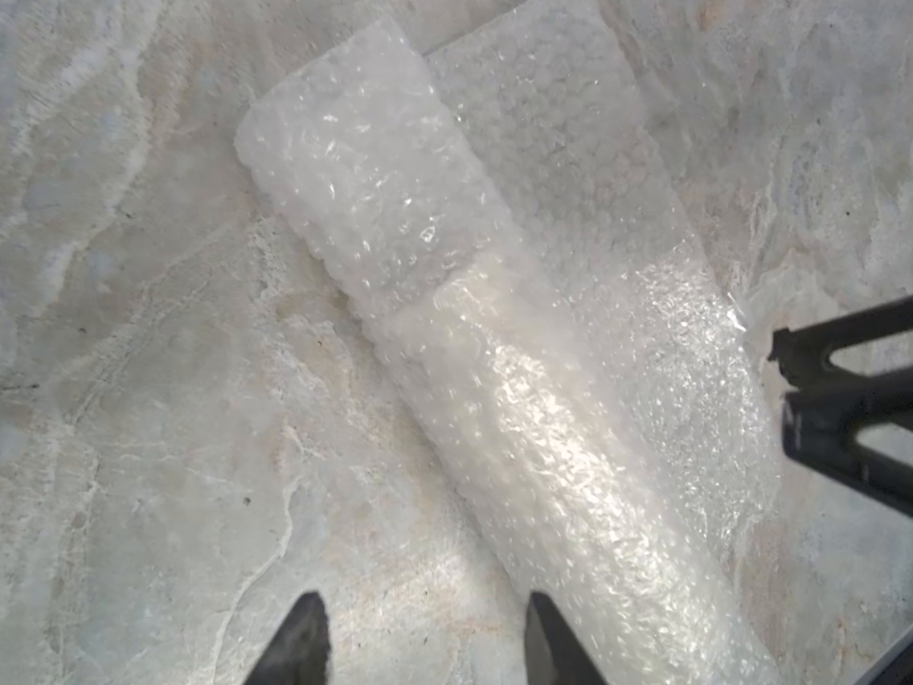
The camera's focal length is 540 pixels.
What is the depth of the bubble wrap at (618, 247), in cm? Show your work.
Actual size ≈ 30.0 cm
Edge pixels: (502, 15), (754, 520)
Size in pixels = √((754 − 502)² + (520 − 15)²) = 564 px
Distance from the camera = focal length × actual size / size in pixels = 540 × 30.0 / 564 = 28.7 cm
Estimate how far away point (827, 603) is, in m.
0.346
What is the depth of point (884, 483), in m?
0.128
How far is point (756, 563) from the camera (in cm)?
31.7
